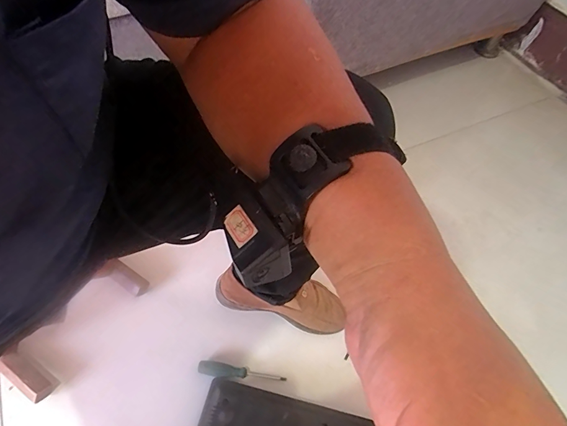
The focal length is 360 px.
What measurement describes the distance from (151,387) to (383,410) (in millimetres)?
625

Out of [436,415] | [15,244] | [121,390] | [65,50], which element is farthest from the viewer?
[121,390]

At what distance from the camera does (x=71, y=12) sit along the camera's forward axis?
0.454ft

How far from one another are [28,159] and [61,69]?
47mm

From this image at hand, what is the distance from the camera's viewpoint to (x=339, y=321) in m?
0.69

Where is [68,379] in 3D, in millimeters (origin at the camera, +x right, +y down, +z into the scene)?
(-376, 292, 633)

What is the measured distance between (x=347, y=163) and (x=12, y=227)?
178 mm

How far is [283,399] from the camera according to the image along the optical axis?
0.61 m

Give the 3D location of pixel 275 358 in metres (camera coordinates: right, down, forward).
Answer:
(-0.014, 0.267, 0.667)

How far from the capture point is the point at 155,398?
25.10 inches

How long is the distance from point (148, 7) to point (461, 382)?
233mm

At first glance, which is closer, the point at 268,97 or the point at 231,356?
the point at 268,97

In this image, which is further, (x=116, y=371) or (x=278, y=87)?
(x=116, y=371)

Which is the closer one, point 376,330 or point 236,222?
point 376,330

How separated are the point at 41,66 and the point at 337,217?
142mm

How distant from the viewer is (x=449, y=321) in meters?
0.14

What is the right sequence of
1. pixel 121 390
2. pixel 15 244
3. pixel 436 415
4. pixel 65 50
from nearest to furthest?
pixel 436 415, pixel 65 50, pixel 15 244, pixel 121 390

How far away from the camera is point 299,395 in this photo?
63.3 cm

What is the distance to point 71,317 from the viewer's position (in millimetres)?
678

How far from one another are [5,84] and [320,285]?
638mm

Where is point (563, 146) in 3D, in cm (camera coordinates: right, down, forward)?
(85.0, -20.2, 109.8)

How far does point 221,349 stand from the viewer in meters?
0.67

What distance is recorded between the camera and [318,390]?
639 millimetres
